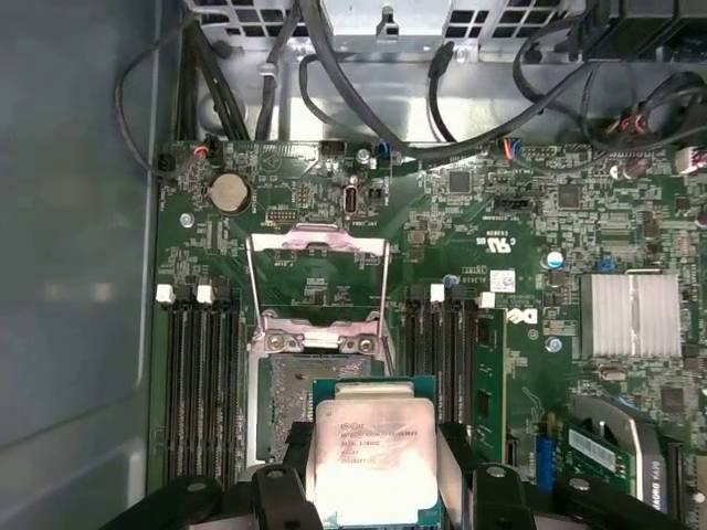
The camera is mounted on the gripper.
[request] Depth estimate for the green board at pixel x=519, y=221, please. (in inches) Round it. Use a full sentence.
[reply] Relative to the camera, the green board at pixel x=519, y=221 sits at a depth of 9 in.
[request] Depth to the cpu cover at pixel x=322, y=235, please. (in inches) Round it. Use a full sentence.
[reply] Looking through the camera, the cpu cover at pixel x=322, y=235 is about 9 in away.
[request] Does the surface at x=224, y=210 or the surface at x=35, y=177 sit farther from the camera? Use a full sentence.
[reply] Between the surface at x=35, y=177 and the surface at x=224, y=210, the one that lies farther from the camera is the surface at x=224, y=210.
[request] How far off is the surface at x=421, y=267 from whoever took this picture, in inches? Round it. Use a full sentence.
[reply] Seen from the camera, the surface at x=421, y=267 lies at a depth of 9 in.
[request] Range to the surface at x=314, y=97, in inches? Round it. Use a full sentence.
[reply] The distance from the camera to the surface at x=314, y=97 is 10 in.
